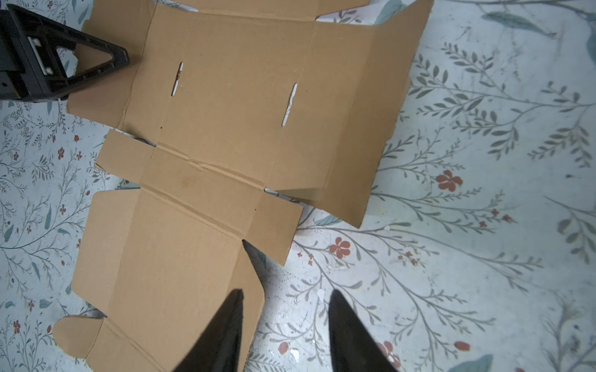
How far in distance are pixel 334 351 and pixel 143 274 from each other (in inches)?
9.43

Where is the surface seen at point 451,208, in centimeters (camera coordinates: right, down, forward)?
(10.7, 1.5, 15.6)

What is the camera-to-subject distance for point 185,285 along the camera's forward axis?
0.21 m

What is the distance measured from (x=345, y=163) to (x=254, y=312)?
14.1cm

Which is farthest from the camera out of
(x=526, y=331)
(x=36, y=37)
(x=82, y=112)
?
(x=82, y=112)

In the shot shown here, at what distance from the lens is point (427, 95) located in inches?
6.49

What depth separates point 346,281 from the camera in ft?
0.57

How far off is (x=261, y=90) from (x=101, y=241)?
0.26 m

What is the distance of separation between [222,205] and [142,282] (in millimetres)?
131

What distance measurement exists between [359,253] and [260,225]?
0.286 feet

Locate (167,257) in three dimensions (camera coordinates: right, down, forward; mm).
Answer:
(-141, 72, 222)

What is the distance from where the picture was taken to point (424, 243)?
16.0cm

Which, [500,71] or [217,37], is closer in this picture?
[500,71]

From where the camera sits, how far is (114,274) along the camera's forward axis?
0.797 ft

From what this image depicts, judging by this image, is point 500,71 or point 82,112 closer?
point 500,71

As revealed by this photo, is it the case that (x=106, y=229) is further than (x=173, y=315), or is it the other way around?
(x=106, y=229)

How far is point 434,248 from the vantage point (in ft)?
0.52

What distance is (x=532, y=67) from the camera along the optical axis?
0.488 ft

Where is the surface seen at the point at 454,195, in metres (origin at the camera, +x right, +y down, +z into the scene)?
(0.109, 0.006, 0.156)

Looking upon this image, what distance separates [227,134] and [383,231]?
0.17 meters

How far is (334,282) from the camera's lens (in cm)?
17.5

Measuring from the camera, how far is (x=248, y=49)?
21.2cm

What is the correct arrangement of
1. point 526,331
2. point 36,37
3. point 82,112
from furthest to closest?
point 82,112
point 36,37
point 526,331
